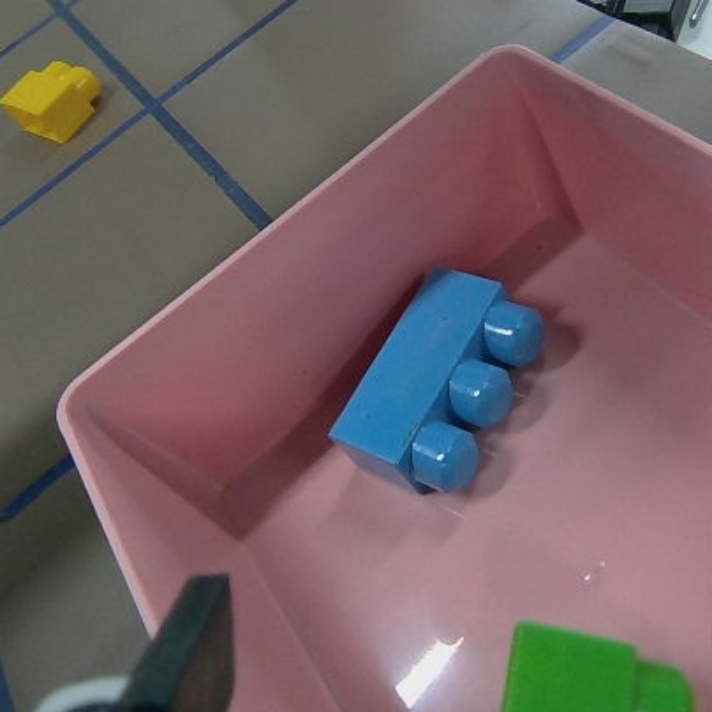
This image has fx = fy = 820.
Quick check: fingertips to the block at (436, 383), along the approach axis, how far?
0.189 metres
To line the hand up with the block at (436, 383), how far left or right, and how far up or down?
Left 0.003 metres, up 0.002 metres
